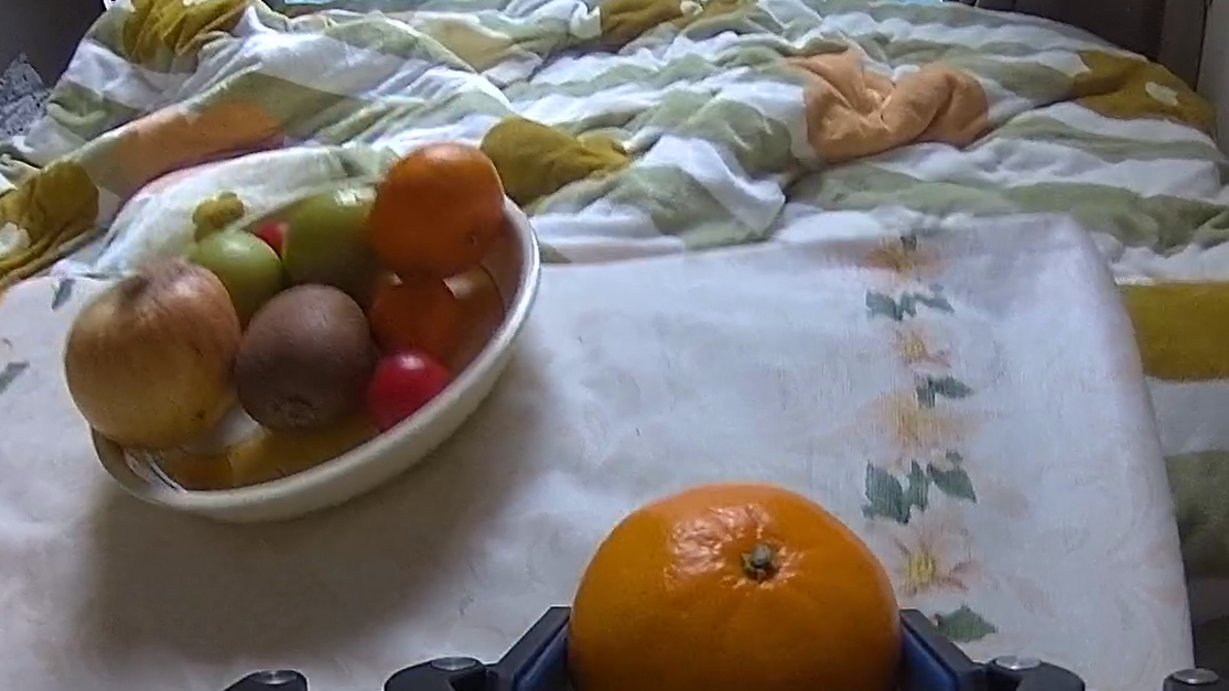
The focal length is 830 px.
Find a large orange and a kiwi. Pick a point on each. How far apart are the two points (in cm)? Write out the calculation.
Large orange: at (732, 619), depth ≈ 10.7 cm
Kiwi: at (304, 366), depth ≈ 25.4 cm
Difference in the image plane ≈ 15.2 cm
Depth difference = 25.4 - 10.7 = 14.7 cm
Distance = √(difference in the image plane² + depth difference²) = √(15.2² + 14.7²) = 21.1 cm
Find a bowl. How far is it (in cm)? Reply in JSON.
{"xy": [511, 267], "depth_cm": 30.1}
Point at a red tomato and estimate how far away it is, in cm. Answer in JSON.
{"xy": [408, 381], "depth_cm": 25.9}
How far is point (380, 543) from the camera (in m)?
0.250
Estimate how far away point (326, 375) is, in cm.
25.7
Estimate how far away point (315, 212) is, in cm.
30.0
